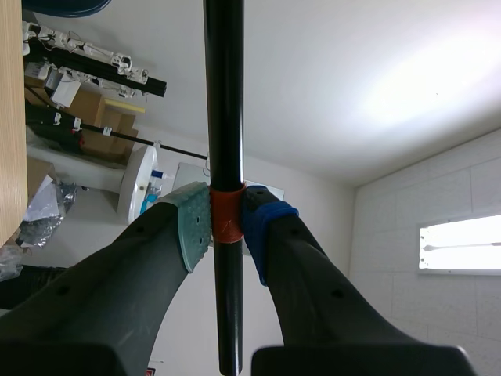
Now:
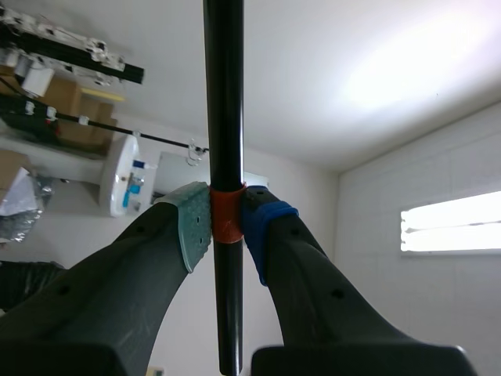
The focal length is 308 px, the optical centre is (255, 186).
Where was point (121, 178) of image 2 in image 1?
[140, 188]
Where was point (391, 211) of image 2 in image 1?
[409, 227]
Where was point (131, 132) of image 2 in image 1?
[152, 143]
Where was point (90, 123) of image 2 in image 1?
[113, 133]
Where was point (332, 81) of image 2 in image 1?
[350, 95]
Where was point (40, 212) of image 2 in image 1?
[61, 219]
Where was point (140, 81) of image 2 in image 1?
[162, 94]
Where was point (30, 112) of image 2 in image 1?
[58, 122]
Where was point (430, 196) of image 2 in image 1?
[450, 213]
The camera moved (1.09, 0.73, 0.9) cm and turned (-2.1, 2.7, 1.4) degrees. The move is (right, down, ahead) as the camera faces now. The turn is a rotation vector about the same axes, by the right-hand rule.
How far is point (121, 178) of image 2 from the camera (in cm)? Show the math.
Same point in image 1: (140, 188)
Lens distortion: small
Without the rotation = (140, 188) rotated by (2.1, -2.7, -1.4) degrees = (123, 180)
Disparity in x = 123 - 121 = 2 px, too small to triangulate
Estimated depth ≈ 218.2 cm
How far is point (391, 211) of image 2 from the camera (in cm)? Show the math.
Same point in image 1: (409, 227)
Lens distortion: small
Without the rotation = (409, 227) rotated by (2.1, -2.7, -1.4) degrees = (391, 211)
Disparity in x = 391 - 391 = 0 px, too small to triangulate
Estimated depth ≈ 226.7 cm
